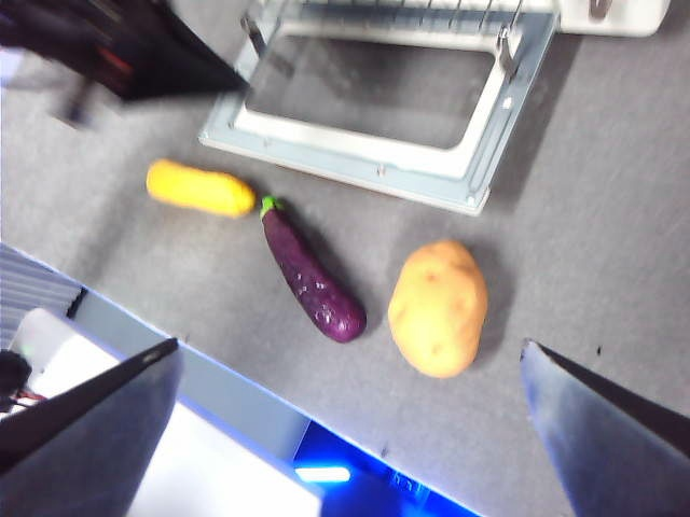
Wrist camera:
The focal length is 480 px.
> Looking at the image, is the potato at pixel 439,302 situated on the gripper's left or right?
Right!
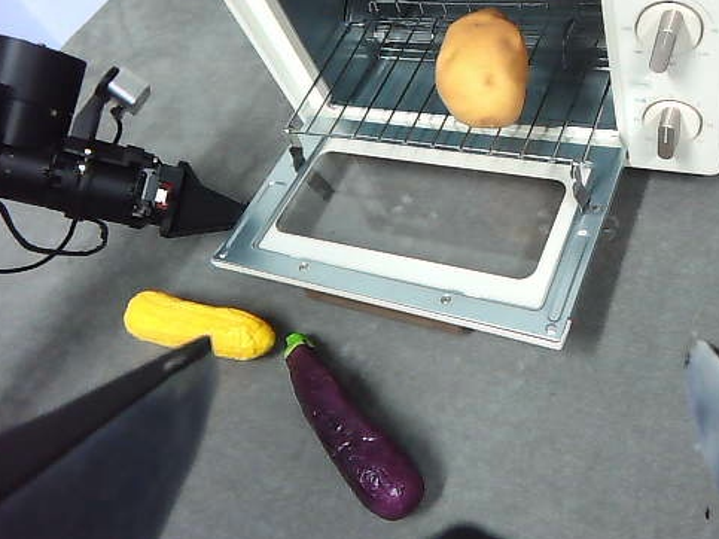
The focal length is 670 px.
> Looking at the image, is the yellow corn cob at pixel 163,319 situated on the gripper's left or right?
Left!
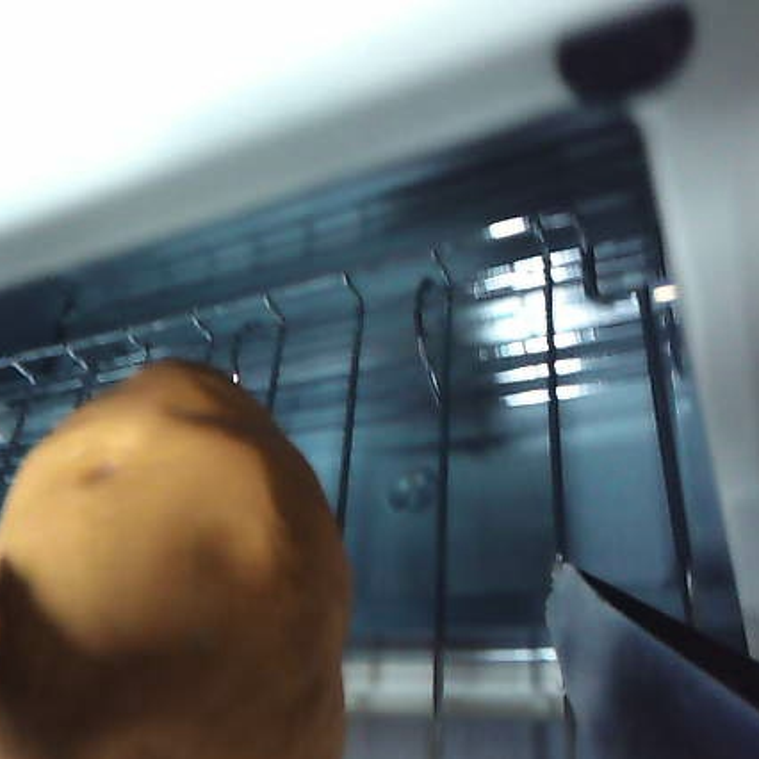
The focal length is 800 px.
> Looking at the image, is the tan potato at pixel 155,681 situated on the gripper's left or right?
Left!
